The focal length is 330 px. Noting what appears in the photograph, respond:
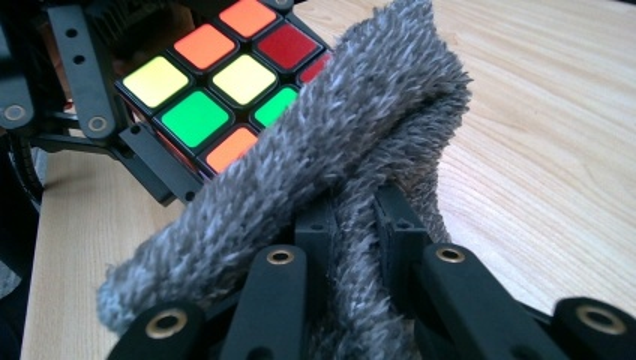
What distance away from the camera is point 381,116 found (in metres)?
0.086

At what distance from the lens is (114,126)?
98mm

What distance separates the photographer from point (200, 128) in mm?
105

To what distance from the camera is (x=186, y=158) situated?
10.4 cm

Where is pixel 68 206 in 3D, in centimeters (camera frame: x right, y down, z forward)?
(-19.7, 2.1, 25.6)

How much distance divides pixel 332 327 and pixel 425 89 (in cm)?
6.7

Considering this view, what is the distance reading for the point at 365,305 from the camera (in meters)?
0.076

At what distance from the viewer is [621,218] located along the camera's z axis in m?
0.188

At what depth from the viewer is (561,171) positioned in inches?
8.50

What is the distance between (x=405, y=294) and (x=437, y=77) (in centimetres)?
5.9

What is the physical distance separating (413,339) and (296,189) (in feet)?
0.145

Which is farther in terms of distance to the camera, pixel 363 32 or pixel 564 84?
pixel 564 84

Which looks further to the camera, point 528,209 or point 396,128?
point 528,209

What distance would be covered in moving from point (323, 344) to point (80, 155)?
31.9 cm

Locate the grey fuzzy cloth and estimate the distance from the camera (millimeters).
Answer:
(315,180), 82 millimeters

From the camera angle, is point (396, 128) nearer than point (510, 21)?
Yes

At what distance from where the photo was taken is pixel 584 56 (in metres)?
0.300

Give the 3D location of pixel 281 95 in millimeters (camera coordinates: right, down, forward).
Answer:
(-13, -30, 114)
